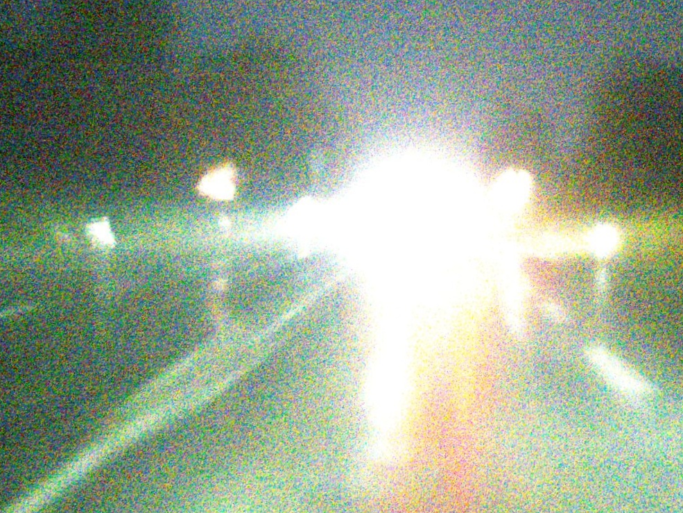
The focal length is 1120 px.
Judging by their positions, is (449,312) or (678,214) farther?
(678,214)

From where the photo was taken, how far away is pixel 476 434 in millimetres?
7466

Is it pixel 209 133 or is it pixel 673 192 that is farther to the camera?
pixel 209 133

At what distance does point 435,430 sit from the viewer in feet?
24.7

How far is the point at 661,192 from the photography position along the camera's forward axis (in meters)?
44.0

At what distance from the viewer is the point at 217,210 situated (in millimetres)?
54906

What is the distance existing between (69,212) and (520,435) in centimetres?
3719

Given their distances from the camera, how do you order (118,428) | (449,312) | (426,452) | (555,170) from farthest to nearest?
(555,170)
(449,312)
(118,428)
(426,452)

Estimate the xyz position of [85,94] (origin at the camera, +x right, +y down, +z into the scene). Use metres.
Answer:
(-11.44, -6.98, 51.65)

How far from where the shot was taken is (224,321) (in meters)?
55.1

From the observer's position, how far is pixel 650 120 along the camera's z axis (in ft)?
142

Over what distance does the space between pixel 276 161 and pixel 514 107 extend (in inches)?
466

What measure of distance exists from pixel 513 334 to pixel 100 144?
20.8 metres

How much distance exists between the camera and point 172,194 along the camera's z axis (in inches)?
2316

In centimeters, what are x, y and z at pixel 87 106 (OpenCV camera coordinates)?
(-1148, -653, 5220)

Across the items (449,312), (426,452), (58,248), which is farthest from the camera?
(58,248)

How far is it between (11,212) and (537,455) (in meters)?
32.9

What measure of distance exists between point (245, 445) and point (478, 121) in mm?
47484

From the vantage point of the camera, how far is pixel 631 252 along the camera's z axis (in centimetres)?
3413

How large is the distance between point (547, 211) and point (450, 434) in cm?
4731

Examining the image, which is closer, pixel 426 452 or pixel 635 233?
pixel 426 452

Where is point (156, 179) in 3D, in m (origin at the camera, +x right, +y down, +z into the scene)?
(-8.75, -3.53, 54.50)

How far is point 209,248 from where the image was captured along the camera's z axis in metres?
55.1
